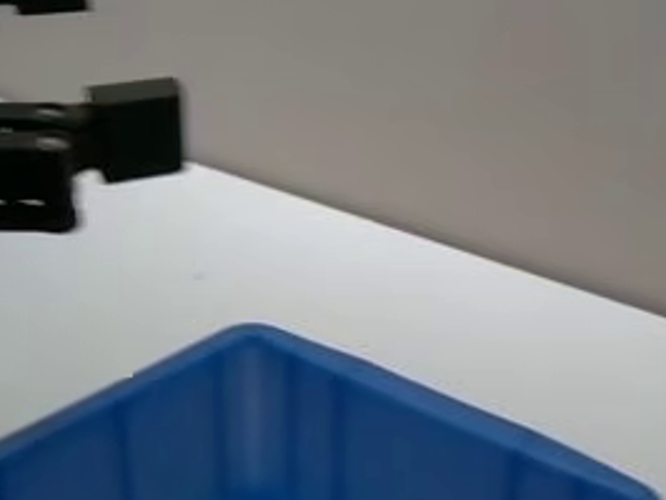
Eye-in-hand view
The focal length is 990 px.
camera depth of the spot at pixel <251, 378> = 15.1in
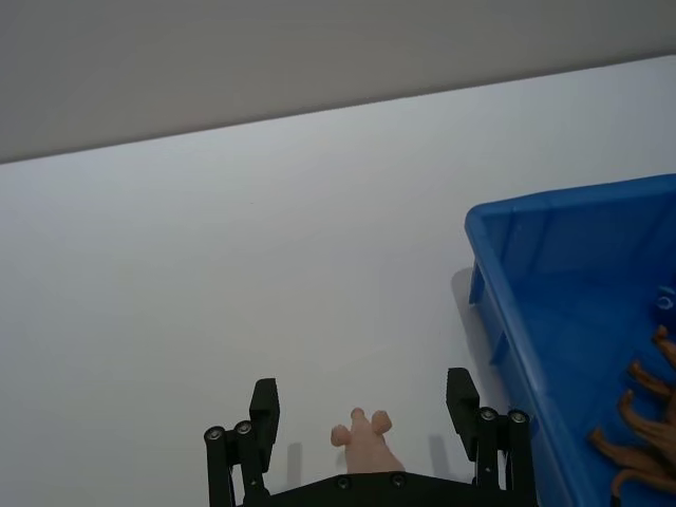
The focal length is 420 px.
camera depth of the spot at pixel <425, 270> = 11.8in
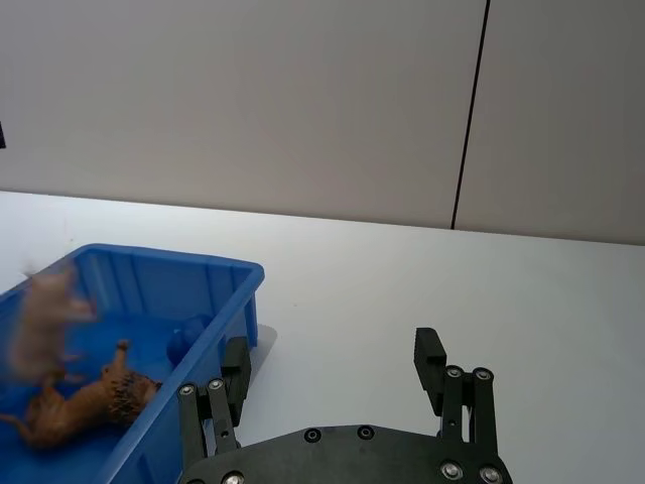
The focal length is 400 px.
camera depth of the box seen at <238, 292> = 11.9in
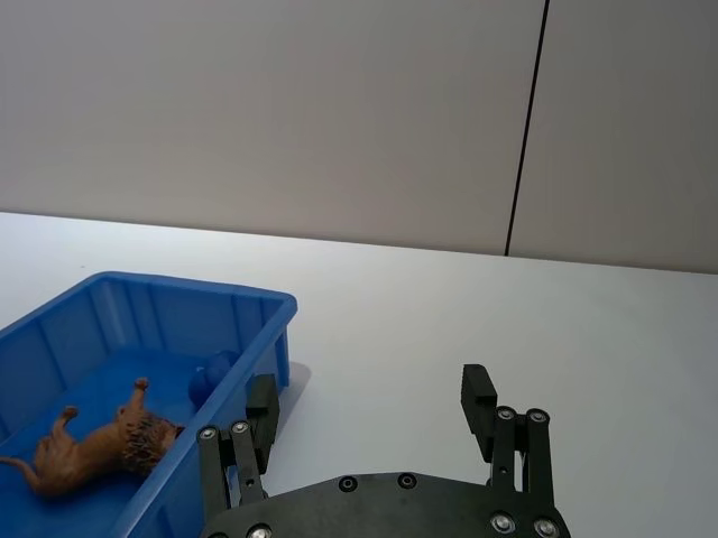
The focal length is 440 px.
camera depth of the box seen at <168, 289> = 13.8in
